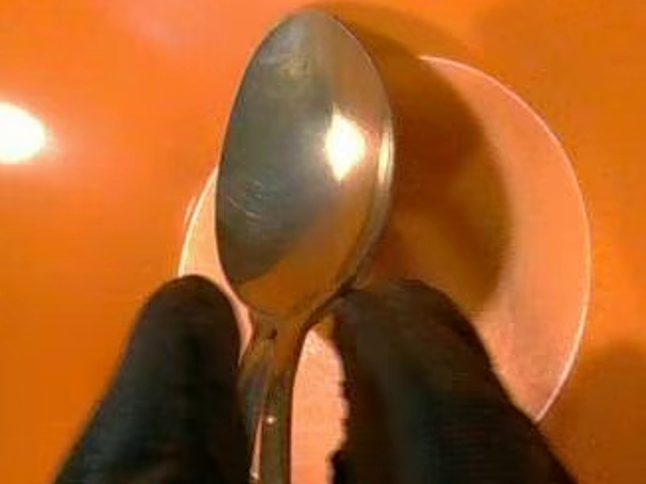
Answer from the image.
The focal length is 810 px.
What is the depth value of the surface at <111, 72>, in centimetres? 17.5 cm, roughly.
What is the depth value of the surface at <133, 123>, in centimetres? 17.8 cm, roughly.
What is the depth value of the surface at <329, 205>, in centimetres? 12.2 cm, roughly.
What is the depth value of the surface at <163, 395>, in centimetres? 7.3 cm, roughly.
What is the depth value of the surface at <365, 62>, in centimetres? 12.4 cm, roughly.
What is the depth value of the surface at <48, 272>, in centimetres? 17.3 cm, roughly.
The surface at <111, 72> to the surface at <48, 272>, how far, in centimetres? About 4.7 cm.
